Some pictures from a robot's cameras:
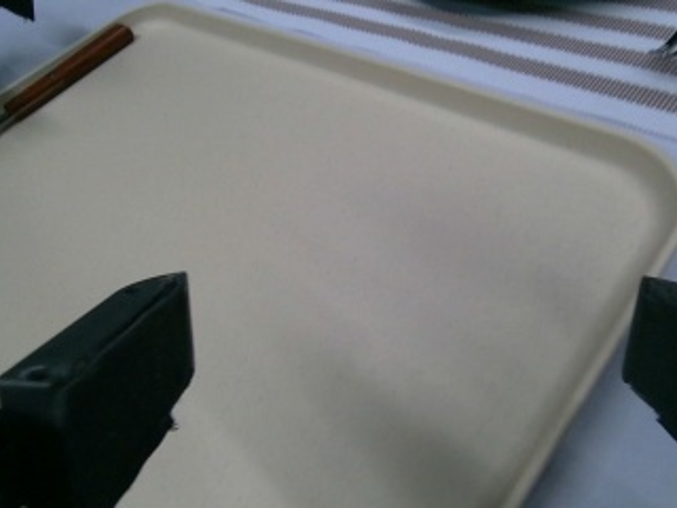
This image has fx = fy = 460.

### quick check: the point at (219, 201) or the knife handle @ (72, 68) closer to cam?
point at (219, 201)

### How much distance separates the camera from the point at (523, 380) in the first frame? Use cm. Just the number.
13.2

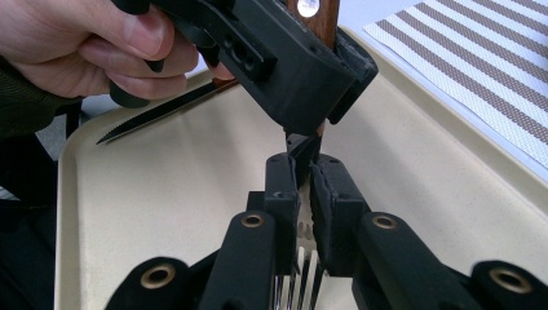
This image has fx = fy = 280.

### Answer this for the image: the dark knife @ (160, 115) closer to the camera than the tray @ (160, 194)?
Nope

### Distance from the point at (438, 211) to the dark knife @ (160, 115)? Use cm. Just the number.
21.6

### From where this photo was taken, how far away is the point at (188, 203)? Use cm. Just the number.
19.2

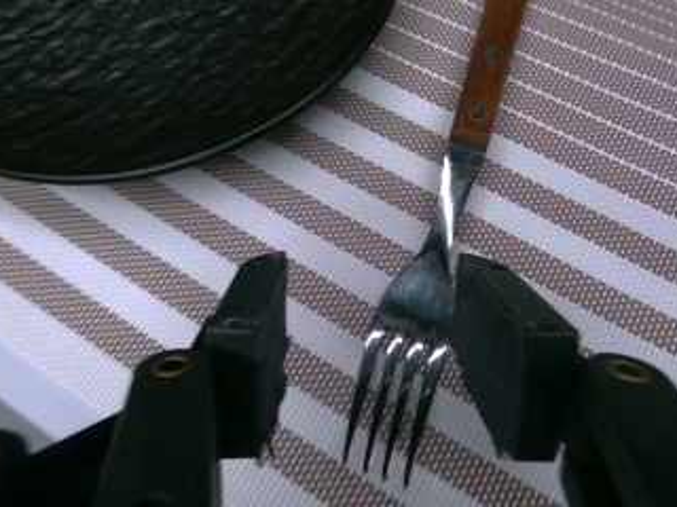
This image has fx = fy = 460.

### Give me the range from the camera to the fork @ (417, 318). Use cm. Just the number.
14.3

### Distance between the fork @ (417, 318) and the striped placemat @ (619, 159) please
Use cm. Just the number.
9.6

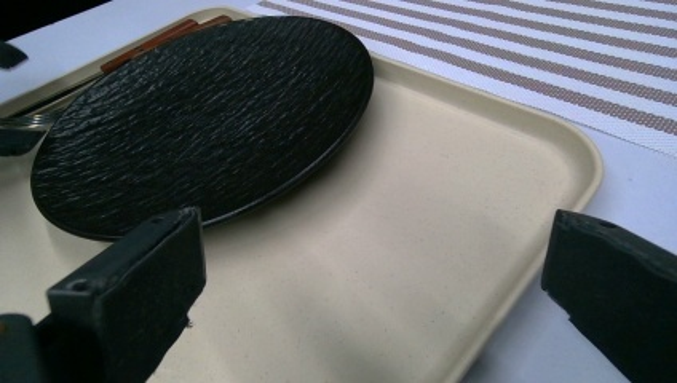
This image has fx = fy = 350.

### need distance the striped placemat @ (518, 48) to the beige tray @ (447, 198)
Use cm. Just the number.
14.3

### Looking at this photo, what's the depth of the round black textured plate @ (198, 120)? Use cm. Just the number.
21.9

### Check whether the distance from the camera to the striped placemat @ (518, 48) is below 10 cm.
Nope

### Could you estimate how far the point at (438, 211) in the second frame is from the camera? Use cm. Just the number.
16.0

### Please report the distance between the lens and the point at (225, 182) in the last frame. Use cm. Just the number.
17.7

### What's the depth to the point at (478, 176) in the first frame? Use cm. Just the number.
17.8

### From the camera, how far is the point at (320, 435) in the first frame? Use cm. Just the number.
14.0

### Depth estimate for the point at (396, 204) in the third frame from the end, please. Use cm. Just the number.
16.7

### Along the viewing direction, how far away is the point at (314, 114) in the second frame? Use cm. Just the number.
8.0

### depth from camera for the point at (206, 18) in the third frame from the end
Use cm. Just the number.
8.5

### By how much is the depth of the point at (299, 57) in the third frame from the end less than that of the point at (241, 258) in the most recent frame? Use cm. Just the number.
8.9

